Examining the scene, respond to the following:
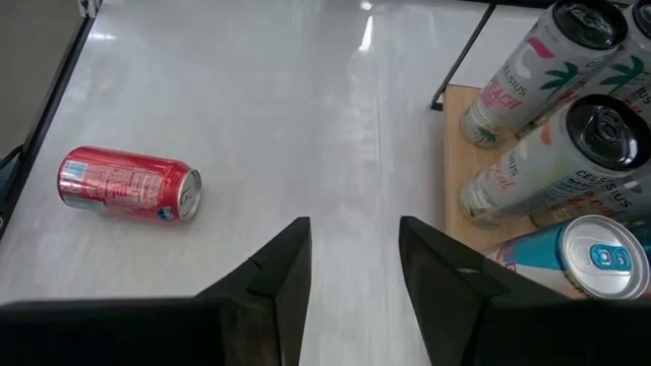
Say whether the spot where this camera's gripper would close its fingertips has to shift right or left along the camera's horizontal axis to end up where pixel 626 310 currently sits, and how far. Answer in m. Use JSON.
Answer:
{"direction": "right", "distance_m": 0.024}

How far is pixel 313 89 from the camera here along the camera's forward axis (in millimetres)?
450

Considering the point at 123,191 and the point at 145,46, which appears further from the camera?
the point at 145,46

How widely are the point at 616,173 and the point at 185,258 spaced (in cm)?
37.9

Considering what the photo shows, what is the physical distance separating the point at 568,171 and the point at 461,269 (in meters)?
0.198

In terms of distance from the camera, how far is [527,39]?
10.33 inches

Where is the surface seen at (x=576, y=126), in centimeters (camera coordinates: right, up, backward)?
(16.5, 3.7, -21.3)

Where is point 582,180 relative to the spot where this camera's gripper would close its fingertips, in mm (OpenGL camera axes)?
(158, 21, -105)

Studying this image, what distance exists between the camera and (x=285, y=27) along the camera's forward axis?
0.490m

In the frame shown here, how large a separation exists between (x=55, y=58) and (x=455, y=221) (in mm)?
535

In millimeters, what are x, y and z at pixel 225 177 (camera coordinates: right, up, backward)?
(-118, 8, -398)

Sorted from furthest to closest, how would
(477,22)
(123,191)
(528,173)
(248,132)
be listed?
(477,22), (248,132), (123,191), (528,173)

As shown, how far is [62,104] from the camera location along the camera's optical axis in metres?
0.412

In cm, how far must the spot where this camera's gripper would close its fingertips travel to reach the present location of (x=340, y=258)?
27.0

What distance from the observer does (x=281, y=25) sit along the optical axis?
49.0 cm

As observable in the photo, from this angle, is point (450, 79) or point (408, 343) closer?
point (408, 343)

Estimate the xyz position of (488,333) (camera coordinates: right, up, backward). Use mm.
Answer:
(31, -28, -62)

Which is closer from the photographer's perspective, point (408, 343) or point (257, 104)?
point (408, 343)

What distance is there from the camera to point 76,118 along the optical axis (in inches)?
15.97

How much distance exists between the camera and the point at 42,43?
41.7 cm

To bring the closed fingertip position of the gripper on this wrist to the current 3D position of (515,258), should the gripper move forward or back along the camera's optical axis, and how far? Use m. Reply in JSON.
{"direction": "forward", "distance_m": 0.138}

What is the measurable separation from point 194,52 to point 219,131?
0.133 m

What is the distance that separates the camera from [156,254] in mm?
359

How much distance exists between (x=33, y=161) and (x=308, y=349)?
0.380 meters

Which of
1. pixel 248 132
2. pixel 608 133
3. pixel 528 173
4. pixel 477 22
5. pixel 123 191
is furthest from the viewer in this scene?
pixel 477 22

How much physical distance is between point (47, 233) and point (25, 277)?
0.153 feet

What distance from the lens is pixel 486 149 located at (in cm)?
36.4
